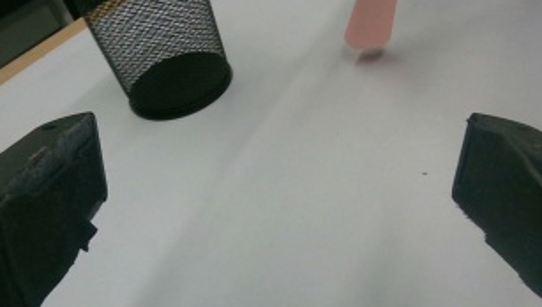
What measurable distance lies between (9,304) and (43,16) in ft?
6.37

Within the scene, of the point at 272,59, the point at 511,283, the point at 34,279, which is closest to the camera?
the point at 34,279

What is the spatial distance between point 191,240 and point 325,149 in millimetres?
90

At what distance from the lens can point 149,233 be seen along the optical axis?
200 millimetres

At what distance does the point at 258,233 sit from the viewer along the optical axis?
0.617 feet

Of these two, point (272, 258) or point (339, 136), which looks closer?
point (272, 258)

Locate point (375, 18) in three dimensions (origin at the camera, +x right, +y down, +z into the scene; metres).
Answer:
(0.068, -0.089, 0.252)

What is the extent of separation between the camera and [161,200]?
216 millimetres

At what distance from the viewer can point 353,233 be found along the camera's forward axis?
179 mm

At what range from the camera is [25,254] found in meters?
0.06

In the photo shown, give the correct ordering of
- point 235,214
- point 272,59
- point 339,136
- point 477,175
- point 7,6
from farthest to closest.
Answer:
point 7,6, point 272,59, point 339,136, point 235,214, point 477,175

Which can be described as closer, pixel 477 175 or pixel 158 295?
pixel 477 175

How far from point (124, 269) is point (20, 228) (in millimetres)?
138

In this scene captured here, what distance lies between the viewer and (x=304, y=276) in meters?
0.17

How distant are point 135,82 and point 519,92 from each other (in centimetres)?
24.2

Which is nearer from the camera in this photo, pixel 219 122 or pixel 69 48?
pixel 219 122

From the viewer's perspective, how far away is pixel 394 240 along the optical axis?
173mm

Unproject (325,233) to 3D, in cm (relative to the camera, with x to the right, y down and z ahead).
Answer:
(2.5, 3.7, 18.1)

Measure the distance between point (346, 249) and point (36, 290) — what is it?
13.3 centimetres

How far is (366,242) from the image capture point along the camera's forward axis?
175 mm

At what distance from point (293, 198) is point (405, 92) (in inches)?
4.18

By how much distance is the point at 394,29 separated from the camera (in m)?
0.30

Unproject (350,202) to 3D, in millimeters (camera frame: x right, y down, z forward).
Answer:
(39, 24, 192)
